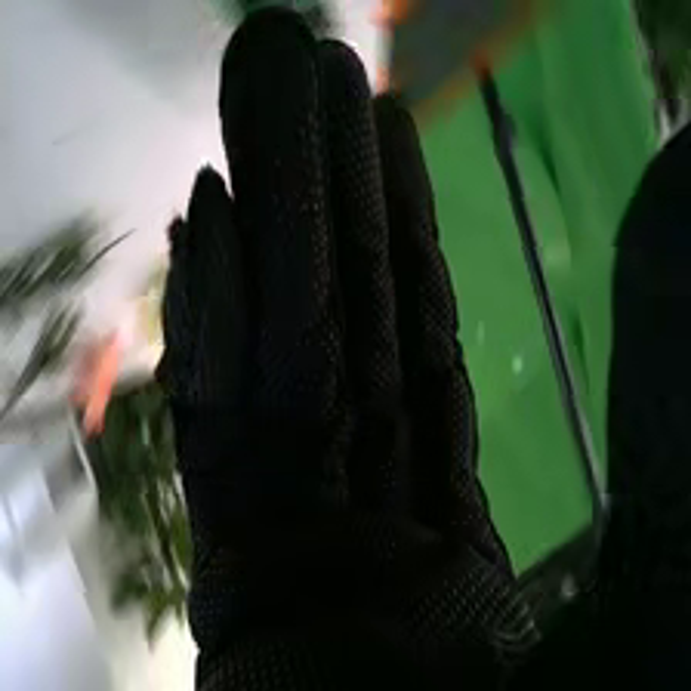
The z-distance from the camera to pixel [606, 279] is 1.25 m.
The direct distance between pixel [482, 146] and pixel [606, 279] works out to 0.52 m.
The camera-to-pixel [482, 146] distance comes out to 1.34 m.
